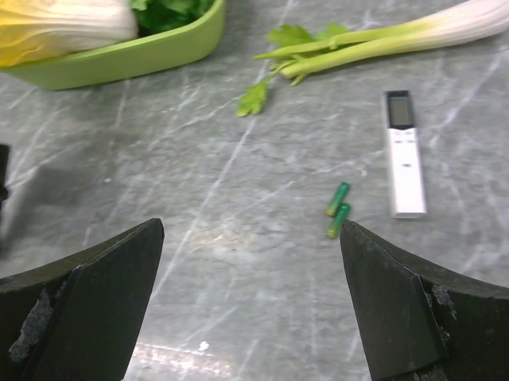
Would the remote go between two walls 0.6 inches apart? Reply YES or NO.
NO
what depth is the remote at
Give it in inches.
13.3
